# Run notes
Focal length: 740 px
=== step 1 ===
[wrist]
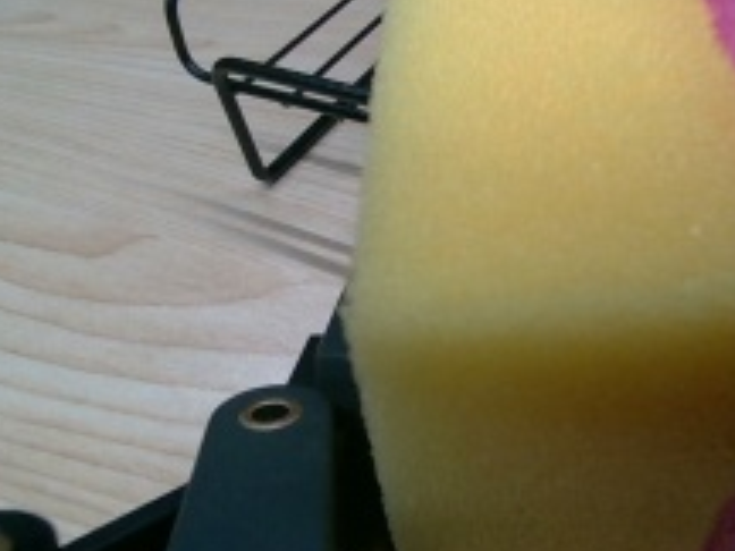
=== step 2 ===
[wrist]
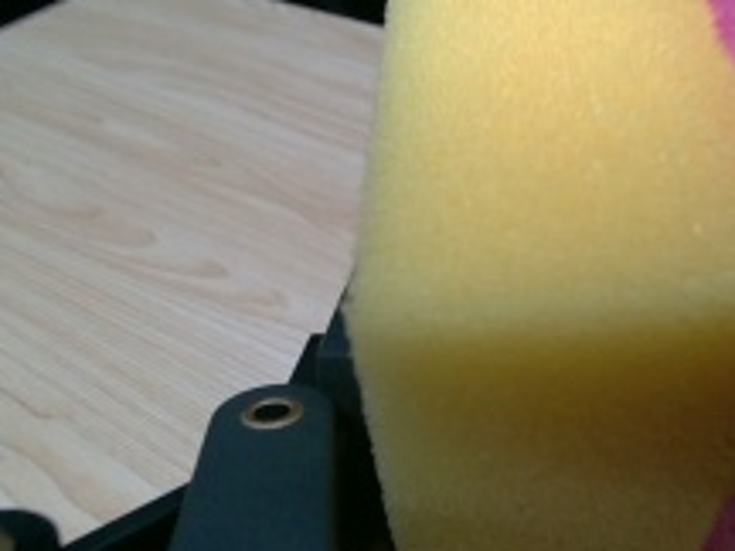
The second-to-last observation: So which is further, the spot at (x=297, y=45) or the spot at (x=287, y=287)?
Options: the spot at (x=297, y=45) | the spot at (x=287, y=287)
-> the spot at (x=297, y=45)
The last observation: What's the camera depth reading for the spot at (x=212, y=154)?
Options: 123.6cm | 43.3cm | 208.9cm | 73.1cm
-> 43.3cm
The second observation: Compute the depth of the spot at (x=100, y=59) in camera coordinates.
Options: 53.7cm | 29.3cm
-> 53.7cm
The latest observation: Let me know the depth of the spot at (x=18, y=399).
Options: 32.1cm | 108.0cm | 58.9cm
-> 32.1cm
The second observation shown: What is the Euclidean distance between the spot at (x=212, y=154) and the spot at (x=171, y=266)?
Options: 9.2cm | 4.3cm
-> 9.2cm
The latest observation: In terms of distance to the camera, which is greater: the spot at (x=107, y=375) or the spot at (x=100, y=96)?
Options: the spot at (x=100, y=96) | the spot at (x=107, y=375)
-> the spot at (x=100, y=96)
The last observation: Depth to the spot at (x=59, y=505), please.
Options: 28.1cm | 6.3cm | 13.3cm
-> 28.1cm
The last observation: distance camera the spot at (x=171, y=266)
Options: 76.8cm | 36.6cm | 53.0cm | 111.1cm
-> 36.6cm
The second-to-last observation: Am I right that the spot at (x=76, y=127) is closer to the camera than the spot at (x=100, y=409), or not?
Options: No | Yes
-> No
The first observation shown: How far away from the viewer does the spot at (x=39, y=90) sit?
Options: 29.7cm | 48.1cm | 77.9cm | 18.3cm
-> 29.7cm
